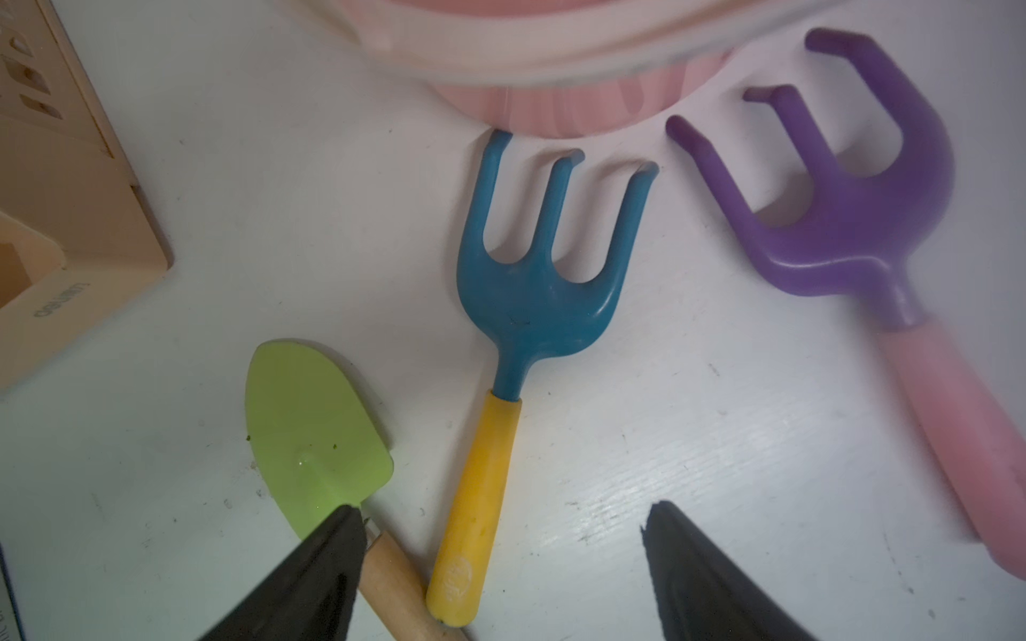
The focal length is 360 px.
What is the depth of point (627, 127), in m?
0.162
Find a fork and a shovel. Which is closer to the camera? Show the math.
Fork: pixel (542, 277), depth: about 14.9 cm
Shovel: pixel (314, 427), depth: about 18.0 cm
Compare the depths: 14.9 < 18.0
Closer: fork
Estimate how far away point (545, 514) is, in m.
0.177
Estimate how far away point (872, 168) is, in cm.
15.0
